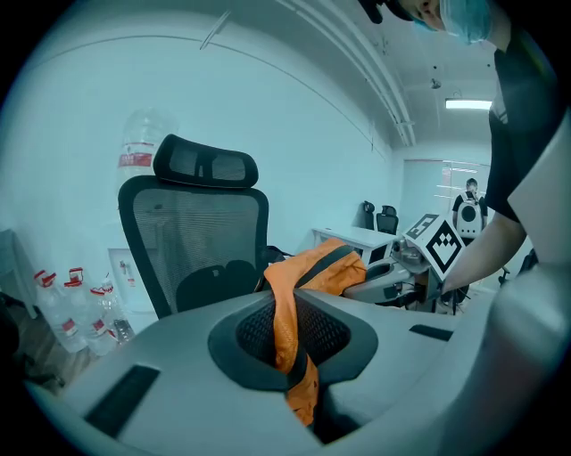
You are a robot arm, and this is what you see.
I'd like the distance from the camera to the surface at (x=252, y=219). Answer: The surface at (x=252, y=219) sits about 558 millimeters away.
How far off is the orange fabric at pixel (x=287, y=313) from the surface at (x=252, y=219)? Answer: I get 495 millimeters.
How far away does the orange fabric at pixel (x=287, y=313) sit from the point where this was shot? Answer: The depth is 93 millimeters.
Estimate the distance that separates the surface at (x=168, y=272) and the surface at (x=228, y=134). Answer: Close to 869 millimeters.
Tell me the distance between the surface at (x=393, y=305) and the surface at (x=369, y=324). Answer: Straight line: 170 millimeters.
